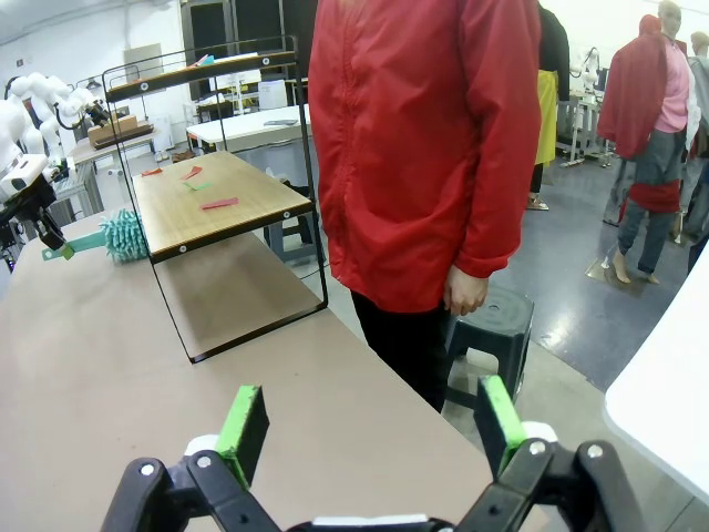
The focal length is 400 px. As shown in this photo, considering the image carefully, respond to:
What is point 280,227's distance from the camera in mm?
2254

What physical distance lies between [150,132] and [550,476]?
2506mm

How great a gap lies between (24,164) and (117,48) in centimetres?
575.5

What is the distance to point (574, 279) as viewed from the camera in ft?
6.841

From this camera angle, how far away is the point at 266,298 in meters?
0.601

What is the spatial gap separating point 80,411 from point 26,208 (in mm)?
380

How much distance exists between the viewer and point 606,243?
2.429 metres

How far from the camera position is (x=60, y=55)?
380.8 cm

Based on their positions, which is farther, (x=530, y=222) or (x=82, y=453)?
(x=530, y=222)

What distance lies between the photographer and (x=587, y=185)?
3.437 meters

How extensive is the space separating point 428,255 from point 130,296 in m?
0.517

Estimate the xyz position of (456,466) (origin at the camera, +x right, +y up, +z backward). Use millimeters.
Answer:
(98, -182, -344)

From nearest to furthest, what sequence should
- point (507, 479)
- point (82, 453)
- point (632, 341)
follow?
1. point (507, 479)
2. point (82, 453)
3. point (632, 341)

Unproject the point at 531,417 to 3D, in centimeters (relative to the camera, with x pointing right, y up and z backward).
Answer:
(67.1, -53.6, -135.0)

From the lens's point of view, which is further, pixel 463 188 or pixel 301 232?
pixel 301 232

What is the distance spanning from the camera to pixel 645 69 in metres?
1.404

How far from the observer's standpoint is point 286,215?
468 millimetres

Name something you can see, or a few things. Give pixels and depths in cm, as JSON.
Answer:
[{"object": "duster", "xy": [120, 236], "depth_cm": 69.6}, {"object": "shelf", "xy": [211, 200], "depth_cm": 52.1}]
